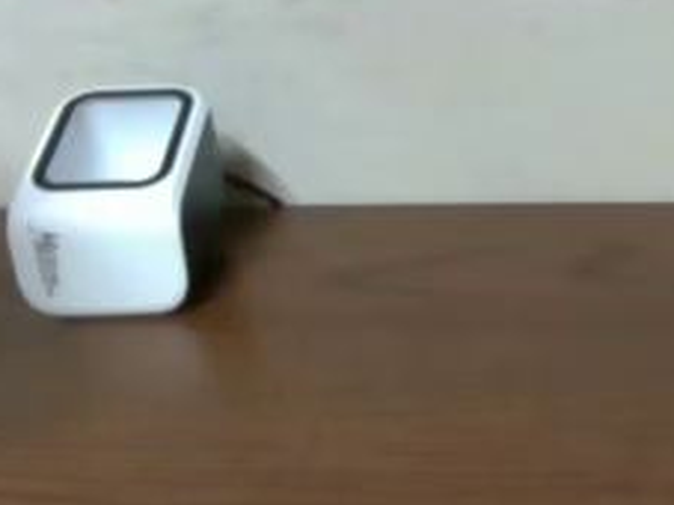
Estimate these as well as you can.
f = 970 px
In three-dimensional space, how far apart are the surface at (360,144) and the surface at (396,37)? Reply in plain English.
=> I'd say 0.069 metres.
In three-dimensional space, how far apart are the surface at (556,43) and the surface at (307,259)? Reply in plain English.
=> I'd say 0.189 metres.
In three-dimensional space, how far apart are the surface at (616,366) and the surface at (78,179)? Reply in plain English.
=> I'd say 0.291 metres.
